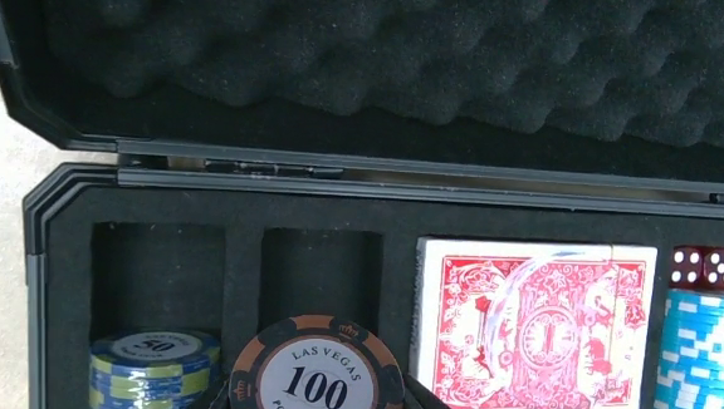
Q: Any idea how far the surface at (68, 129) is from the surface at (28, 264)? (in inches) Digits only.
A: 1.7
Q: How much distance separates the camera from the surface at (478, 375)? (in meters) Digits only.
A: 0.185
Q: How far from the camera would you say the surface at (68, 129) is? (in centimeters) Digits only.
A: 14.5
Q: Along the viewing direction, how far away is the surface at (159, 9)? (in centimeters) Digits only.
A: 14.7
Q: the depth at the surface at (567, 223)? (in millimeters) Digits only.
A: 200
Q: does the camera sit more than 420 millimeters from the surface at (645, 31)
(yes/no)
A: no
